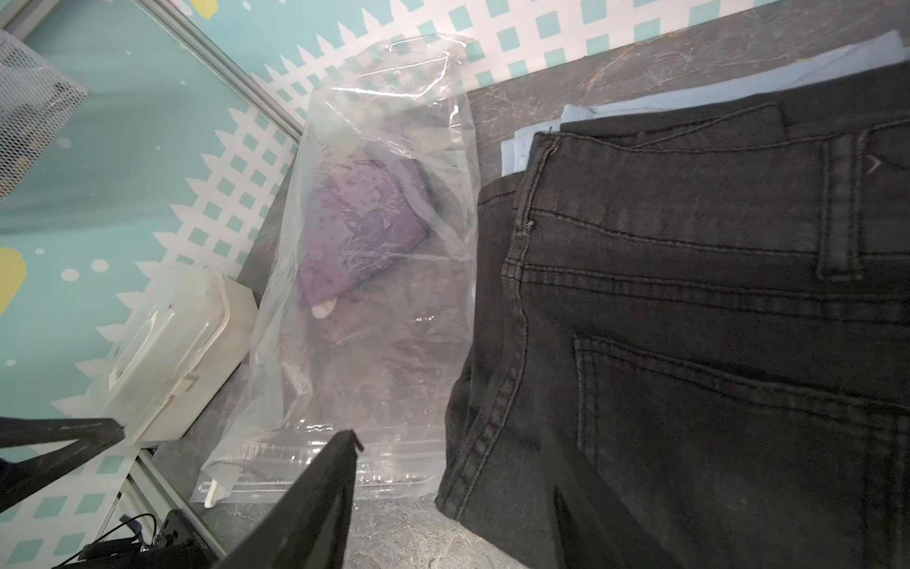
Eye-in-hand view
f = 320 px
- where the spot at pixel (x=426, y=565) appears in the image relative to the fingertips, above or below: Below.
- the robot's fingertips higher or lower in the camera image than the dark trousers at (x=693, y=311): Lower.
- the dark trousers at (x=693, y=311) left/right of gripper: Right.
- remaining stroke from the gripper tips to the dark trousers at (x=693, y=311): 3.1 inches.
